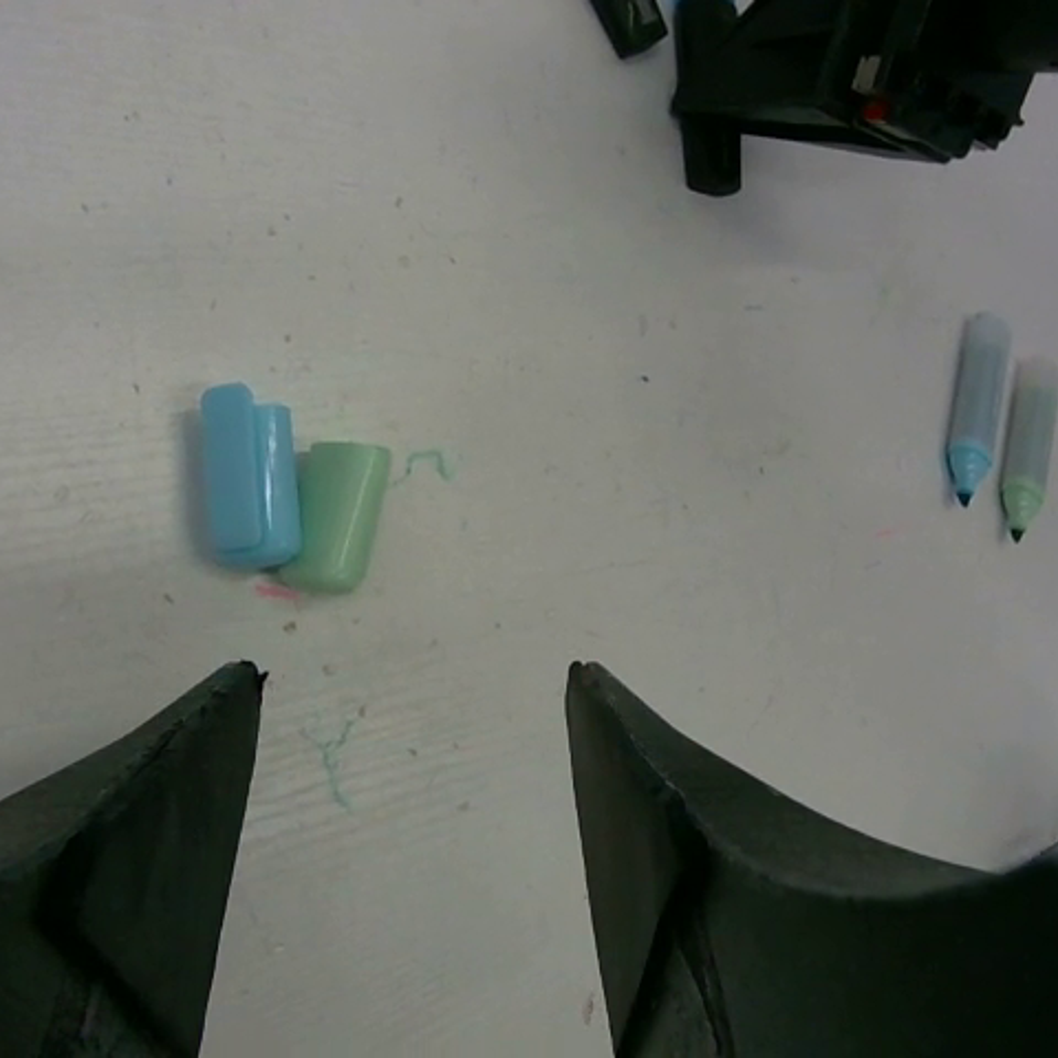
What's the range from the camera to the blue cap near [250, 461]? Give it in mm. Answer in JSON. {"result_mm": 210}
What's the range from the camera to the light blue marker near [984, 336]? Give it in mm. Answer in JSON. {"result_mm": 420}
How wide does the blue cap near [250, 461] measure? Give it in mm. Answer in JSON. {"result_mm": 21}
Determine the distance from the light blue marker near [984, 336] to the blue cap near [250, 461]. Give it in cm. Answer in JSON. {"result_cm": 38.0}
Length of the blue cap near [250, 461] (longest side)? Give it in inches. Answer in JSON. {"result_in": 1.8}
